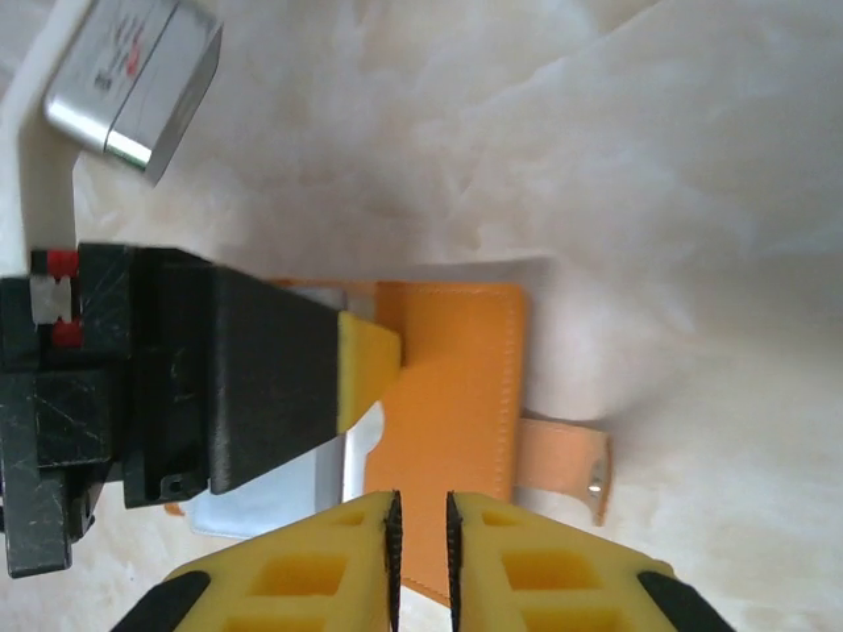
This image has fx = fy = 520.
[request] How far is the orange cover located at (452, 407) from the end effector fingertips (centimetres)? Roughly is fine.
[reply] Distance from the claw tips to the orange cover located at (452, 407) is estimated at 8 cm.
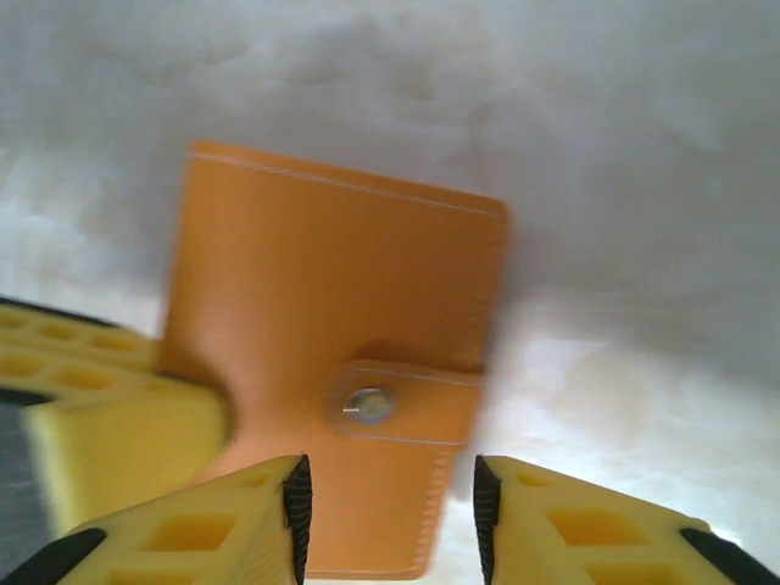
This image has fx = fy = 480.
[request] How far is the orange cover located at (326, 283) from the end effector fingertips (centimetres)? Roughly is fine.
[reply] Distance from the claw tips to the orange cover located at (326, 283) is estimated at 4 cm.
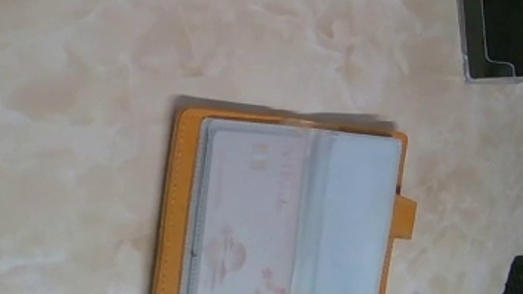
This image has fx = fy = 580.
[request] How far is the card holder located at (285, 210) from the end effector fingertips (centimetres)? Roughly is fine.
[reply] Distance from the claw tips to the card holder located at (285, 210) is estimated at 19 cm.
